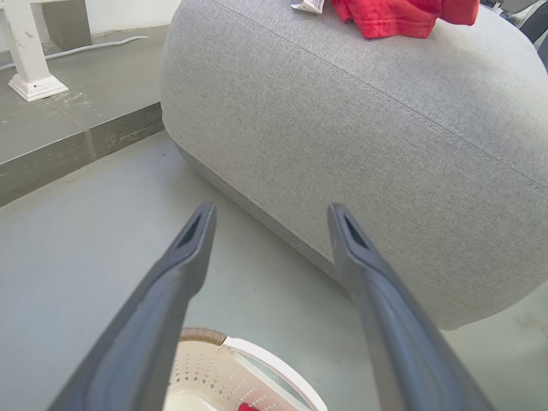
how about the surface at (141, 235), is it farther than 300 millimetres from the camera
yes
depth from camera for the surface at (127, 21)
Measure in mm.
roughly 714 millimetres
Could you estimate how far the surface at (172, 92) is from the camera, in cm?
roughly 38 centimetres
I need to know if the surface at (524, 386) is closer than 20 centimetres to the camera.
no
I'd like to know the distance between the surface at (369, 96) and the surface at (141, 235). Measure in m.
roughly 0.38 metres
